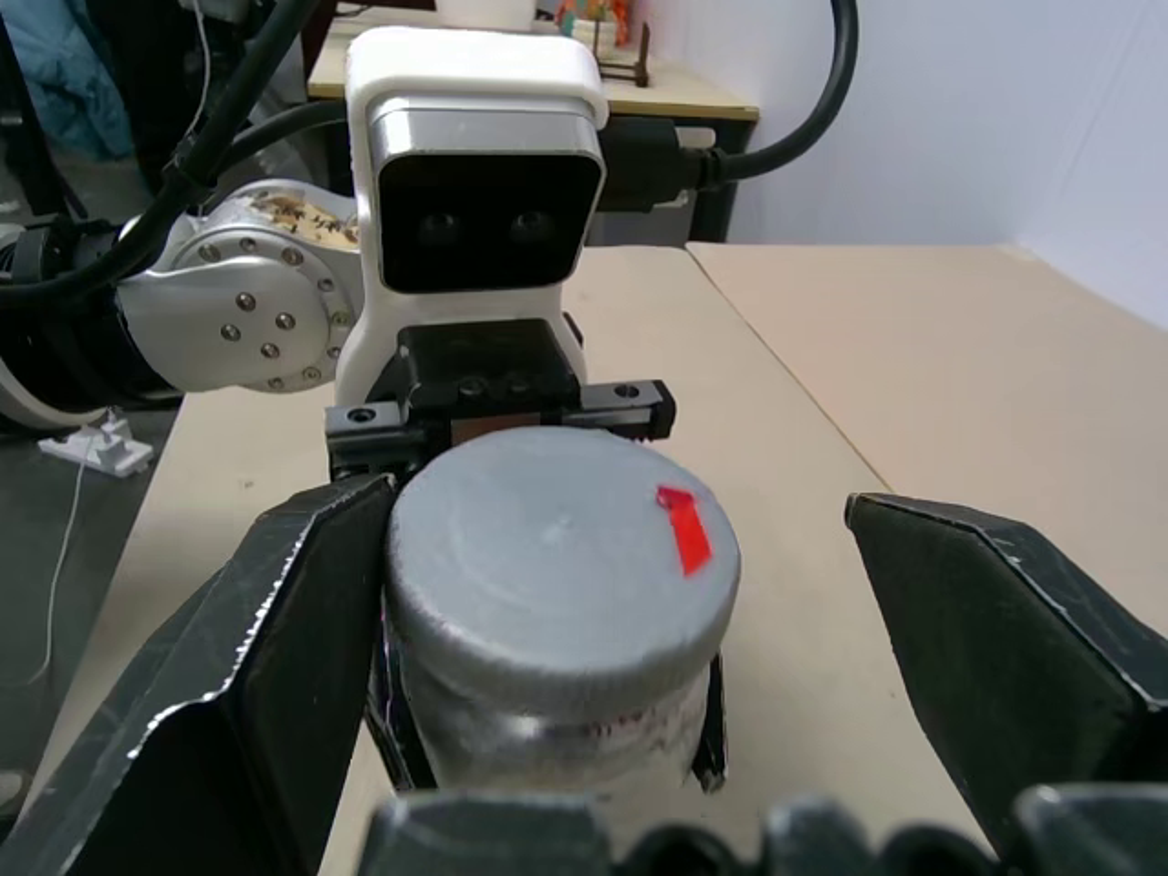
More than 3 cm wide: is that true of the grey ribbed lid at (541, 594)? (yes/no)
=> yes
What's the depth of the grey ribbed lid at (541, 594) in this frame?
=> approx. 86 mm
